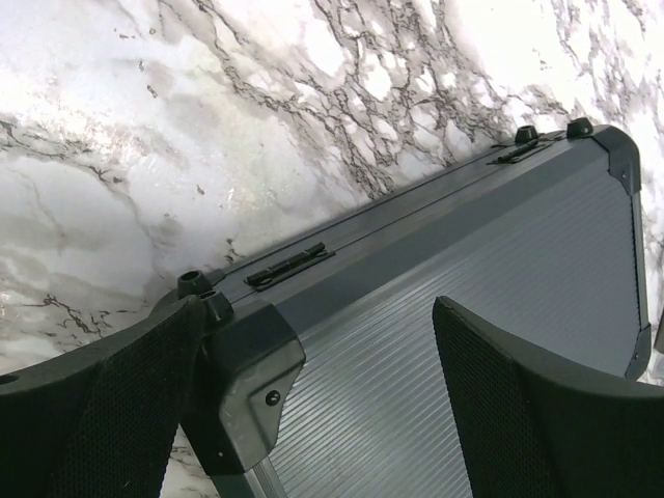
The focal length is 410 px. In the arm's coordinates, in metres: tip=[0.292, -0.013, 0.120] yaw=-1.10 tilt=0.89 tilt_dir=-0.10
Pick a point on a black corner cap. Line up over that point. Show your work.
Black corner cap: pixel (252, 358)
Where the gripper would land: (285, 291)
Gap right in the image ≈ -0.022 m
Gap up in the image ≈ -0.018 m
Image right, in the arm's axes = (cos(yaw), sin(yaw)) = (cos(-1.10), sin(-1.10)) = (0.454, -0.891)
Image up, in the arm's axes = (-sin(yaw), cos(yaw)) = (0.891, 0.454)
Move = gap right × image right + gap up × image up = -0.022 × (0.454, -0.891) + (-0.018) × (0.891, 0.454) = (-0.026, 0.011) m
Goal = tip + move = (0.292, -0.013) + (-0.026, 0.011) = (0.266, -0.002) m
Length of the move = √((-0.026)² + 0.011²) = 0.028 m
Lined up to begin with (within 0.02 m)? 0.028 ≥ 0.02, so no
